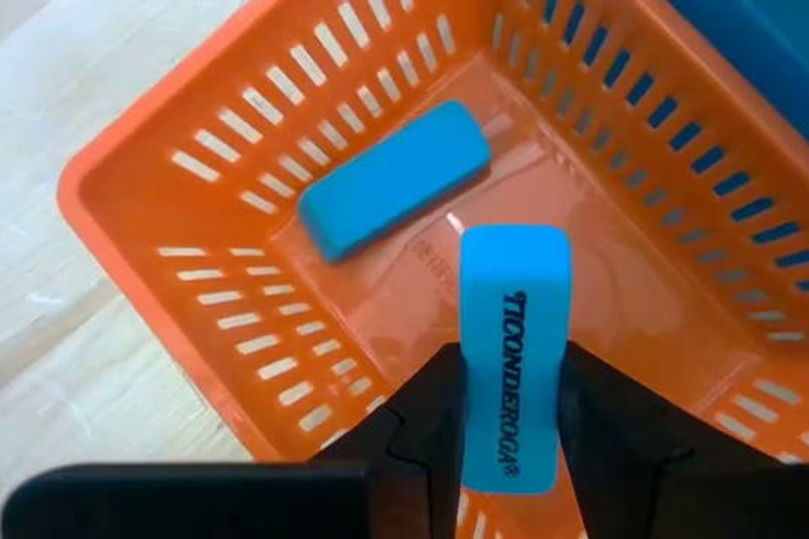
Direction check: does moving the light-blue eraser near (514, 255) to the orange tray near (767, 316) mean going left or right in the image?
right

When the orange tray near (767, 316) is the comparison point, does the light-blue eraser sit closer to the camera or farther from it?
closer

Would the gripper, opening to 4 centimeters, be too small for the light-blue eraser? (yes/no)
No

